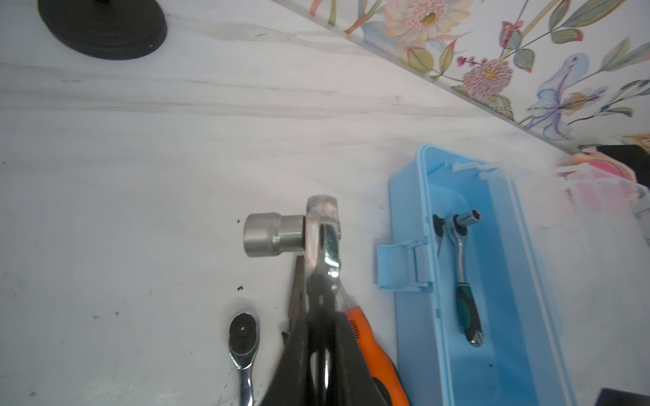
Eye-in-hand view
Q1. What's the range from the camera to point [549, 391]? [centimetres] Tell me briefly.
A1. Looking through the camera, point [549, 391] is about 23.3 cm away.

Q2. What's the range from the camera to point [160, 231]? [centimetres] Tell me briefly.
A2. Looking through the camera, point [160, 231] is about 21.4 cm away.

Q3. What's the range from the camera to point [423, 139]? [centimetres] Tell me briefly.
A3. Looking through the camera, point [423, 139] is about 38.2 cm away.

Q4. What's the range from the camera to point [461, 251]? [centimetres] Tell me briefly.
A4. Looking through the camera, point [461, 251] is about 31.0 cm away.

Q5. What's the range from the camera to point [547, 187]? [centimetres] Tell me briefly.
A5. Looking through the camera, point [547, 187] is about 45.6 cm away.

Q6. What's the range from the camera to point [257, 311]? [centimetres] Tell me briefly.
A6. Looking through the camera, point [257, 311] is about 21.9 cm away.

